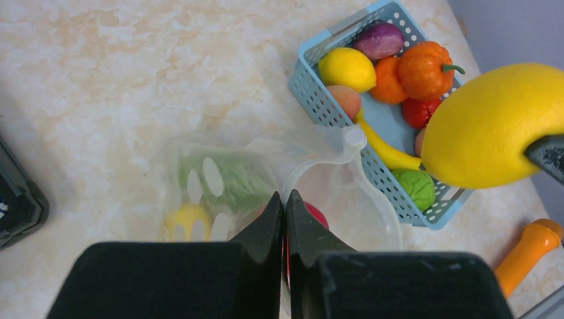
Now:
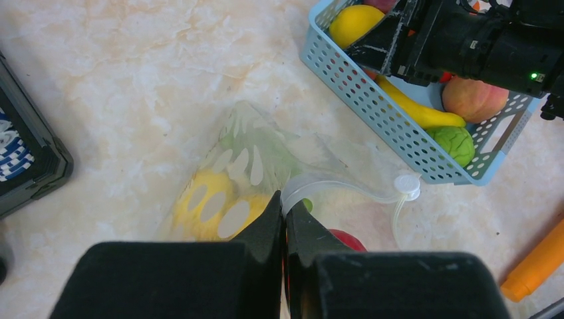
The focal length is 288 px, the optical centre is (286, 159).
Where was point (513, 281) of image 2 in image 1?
hidden
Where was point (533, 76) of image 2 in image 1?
moved
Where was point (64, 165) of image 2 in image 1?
[40, 212]
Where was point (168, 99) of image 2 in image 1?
[148, 138]
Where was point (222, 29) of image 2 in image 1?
[202, 68]
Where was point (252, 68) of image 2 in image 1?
[231, 107]
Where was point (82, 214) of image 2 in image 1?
[57, 259]
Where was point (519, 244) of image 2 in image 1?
hidden
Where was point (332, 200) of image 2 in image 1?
hidden
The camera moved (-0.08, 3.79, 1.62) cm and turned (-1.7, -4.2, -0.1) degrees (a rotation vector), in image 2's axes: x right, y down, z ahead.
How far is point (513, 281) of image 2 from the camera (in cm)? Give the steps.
Match in image 1: hidden, so can't triangulate
Depth ≈ 39.9 cm
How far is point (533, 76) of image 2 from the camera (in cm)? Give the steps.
Match in image 1: it moved, so can't triangulate
Depth ≈ 23.3 cm
